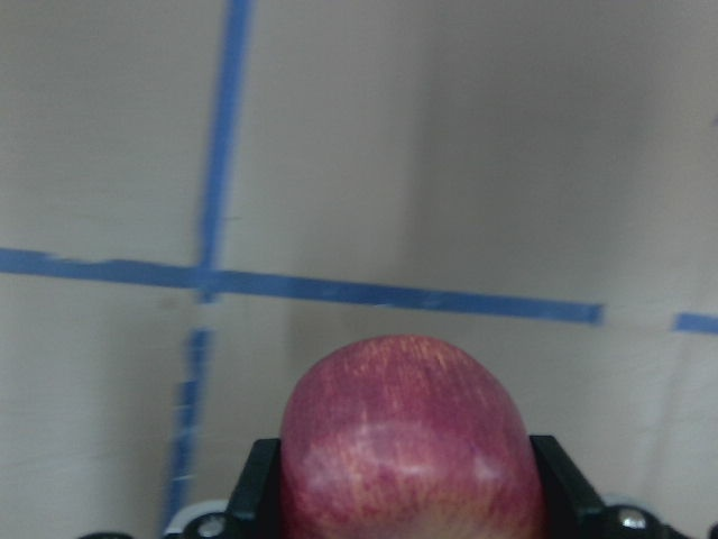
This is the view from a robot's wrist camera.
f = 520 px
The photo places point (350, 157) at a depth of 9.1 inches.
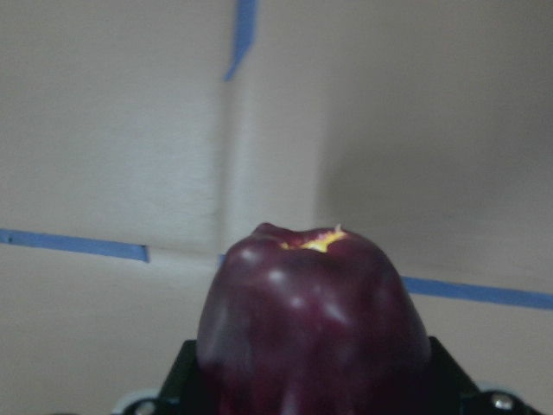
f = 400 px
The photo places point (193, 238) at a depth of 8.9 inches.
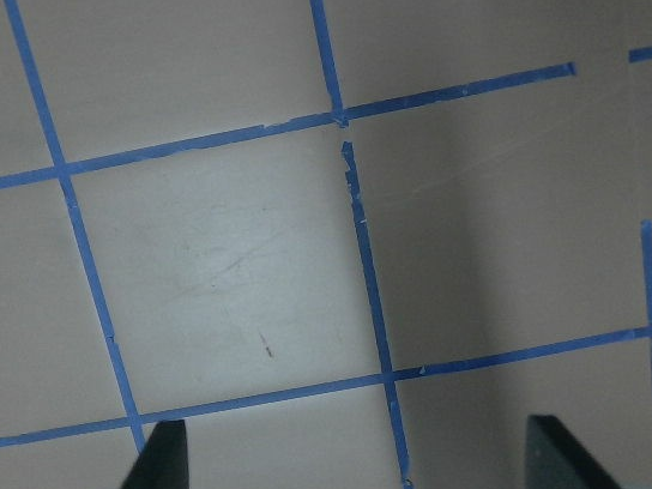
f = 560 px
The photo places point (421, 84) at a depth of 17.7 inches.
